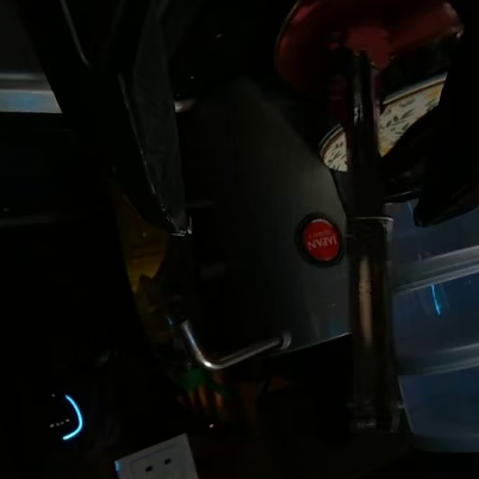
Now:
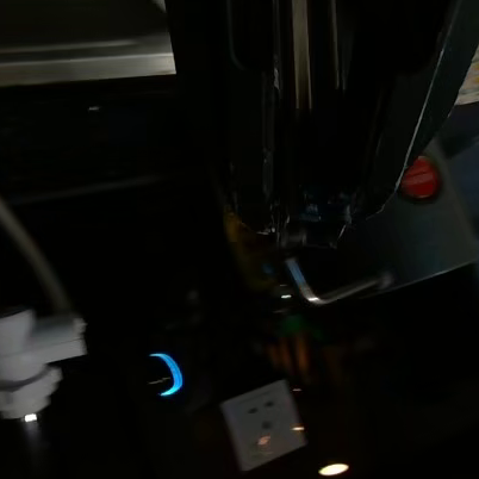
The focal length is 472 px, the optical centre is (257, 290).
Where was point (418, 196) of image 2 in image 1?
[322, 258]
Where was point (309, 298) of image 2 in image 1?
[205, 362]
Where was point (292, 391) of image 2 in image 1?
[192, 445]
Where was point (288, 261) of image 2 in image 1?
[183, 325]
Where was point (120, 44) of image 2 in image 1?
[21, 79]
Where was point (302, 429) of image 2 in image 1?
out of view
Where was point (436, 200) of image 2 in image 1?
[338, 263]
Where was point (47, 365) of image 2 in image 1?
out of view
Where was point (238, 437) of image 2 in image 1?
out of view
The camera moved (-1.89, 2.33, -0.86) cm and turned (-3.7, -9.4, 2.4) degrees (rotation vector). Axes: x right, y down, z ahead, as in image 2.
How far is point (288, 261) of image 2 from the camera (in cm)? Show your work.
Same point in image 1: (183, 325)
Lens distortion: small
With the camera's turn undone = (183, 325) rotated by (3.7, 9.4, -2.4) degrees = (262, 296)
Disparity in y = 296 - 261 = 35 px
Pixels from centre = 296 - 290 = 6 px
Depth = (focal length · move down - pixels from centre · move ahead) / disparity = (472 · 2.33 - 6 · (-0.86)) / 35 = (1099.76 - (-5.16)) / 35 = 1104.92 / 35 = 31.6 cm
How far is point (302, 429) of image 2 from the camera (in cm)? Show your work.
Same point in image 1: out of view, so can't triangulate
Depth ≈ 55.5 cm
